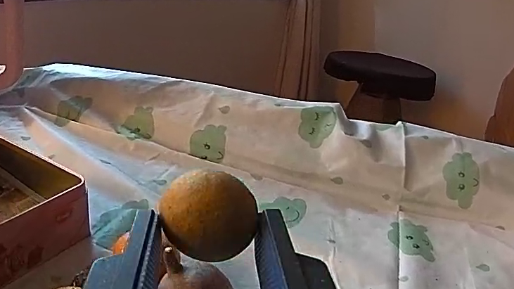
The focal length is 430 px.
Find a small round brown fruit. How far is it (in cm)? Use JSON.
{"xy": [208, 214], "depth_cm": 10.9}
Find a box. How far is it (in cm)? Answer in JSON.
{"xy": [1, 191], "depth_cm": 37.2}
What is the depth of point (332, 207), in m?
0.404
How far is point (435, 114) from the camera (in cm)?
228.2
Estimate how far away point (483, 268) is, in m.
0.302
